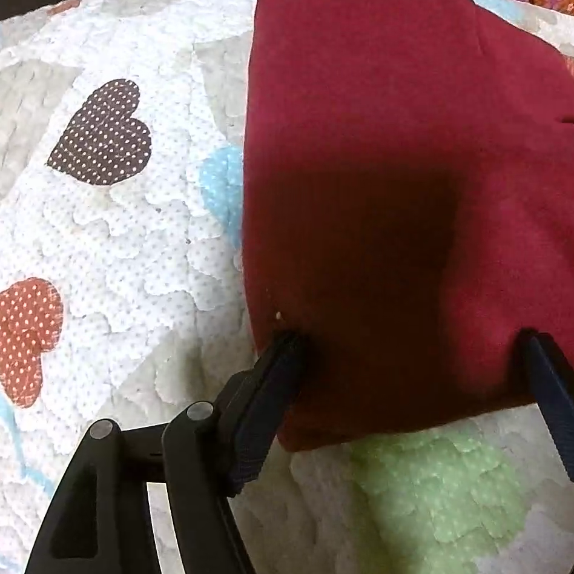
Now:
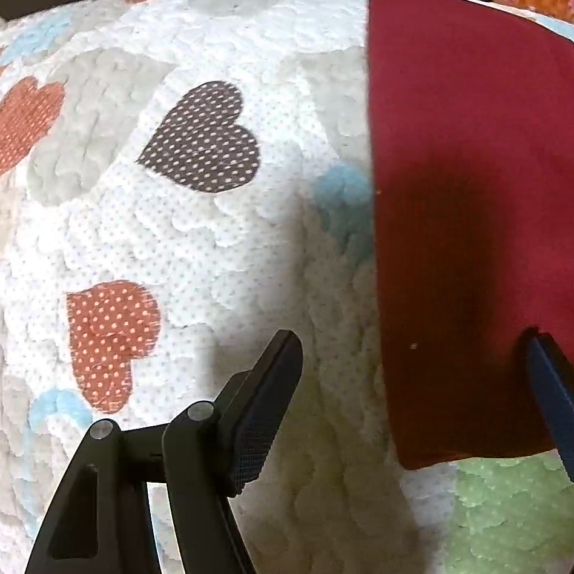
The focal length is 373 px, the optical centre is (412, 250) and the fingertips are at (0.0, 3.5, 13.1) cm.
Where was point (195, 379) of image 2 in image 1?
[92, 367]
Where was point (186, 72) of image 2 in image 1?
[92, 74]
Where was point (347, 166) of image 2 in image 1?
[232, 146]
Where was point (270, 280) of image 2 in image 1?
[155, 264]
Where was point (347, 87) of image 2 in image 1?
[238, 70]
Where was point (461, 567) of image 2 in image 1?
[374, 563]
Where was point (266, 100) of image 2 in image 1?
[161, 91]
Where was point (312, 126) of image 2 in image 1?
[201, 112]
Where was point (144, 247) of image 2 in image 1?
[50, 244]
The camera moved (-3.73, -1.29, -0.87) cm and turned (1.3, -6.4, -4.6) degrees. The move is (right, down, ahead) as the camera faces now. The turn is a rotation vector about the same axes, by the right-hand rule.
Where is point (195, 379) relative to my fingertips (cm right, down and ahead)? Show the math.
In image 1: (92, 367)
Lens distortion: too large to triangulate
Estimated depth: about 13.7 cm
Right of the camera: about -9.5 cm
Down from the camera: about 5.7 cm
Offset = (right, down, depth) - fingertips = (-9.5, 5.7, 13.7) - (0.0, 3.5, 13.1) = (-9.5, 2.2, 0.6) cm
Between the fingers? no
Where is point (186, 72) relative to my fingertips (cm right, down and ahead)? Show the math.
In image 1: (92, 74)
Lens distortion: too large to triangulate
Estimated depth: about 19.9 cm
Right of the camera: about -15.3 cm
Down from the camera: about -12.0 cm
Offset = (right, down, depth) - fingertips = (-15.3, -12.0, 19.9) - (0.0, 3.5, 13.1) = (-15.3, -15.5, 6.8) cm
Between the fingers? no
